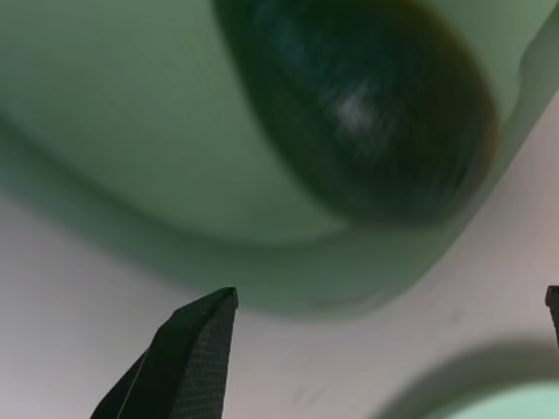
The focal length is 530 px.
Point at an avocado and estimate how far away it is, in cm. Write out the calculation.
Position in the image: (357, 86)
Edge pixels: (272, 144), (414, 2)
Size in the image = √((414 − 272)² + (144 − 2)²) = 201 px
Physical size ≈ 6.5 cm
Distance = focal length × physical size / size in the image = 530 × 6.5 / 201 = 17.1 cm
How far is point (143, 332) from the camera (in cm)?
17.5
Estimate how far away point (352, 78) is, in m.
0.156
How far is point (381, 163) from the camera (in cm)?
16.6
